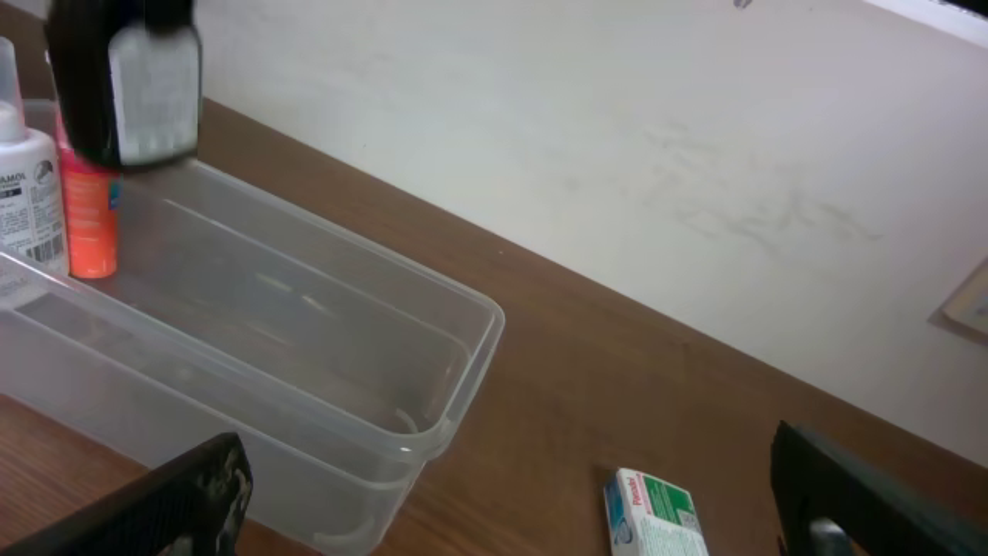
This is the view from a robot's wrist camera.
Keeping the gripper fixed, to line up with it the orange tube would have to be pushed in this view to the right.
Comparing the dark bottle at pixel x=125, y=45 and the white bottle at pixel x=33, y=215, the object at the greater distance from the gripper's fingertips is the white bottle.
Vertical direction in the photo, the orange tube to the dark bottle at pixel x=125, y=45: up.
